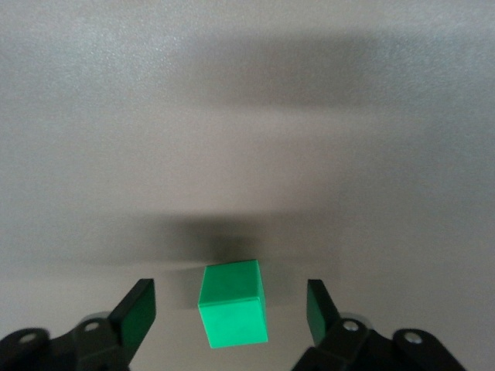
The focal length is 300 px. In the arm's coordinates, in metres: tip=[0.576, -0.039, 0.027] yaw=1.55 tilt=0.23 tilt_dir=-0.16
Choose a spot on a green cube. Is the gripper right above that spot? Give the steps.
Green cube: pixel (233, 307)
Where the gripper would land: (231, 302)
Offset right in the image: about 0.002 m
Offset up in the image: about 0.005 m
Image right, in the arm's axes = (cos(yaw), sin(yaw)) = (cos(1.55), sin(1.55)) = (0.021, 1.000)
Image up, in the arm's axes = (-sin(yaw), cos(yaw)) = (-1.000, 0.021)
Move = offset right * image right + offset up * image up = 0.002 * (0.021, 1.000) + 0.005 * (-1.000, 0.021) = (-0.005, 0.002) m
Target = tip + move = (0.576, -0.039) + (-0.005, 0.002) = (0.571, -0.037) m
Length of the move = sqrt((-0.005)^2 + 0.002^2) = 0.005 m
Lined up (within 0.02 m)? 0.005 < 0.02, so yes
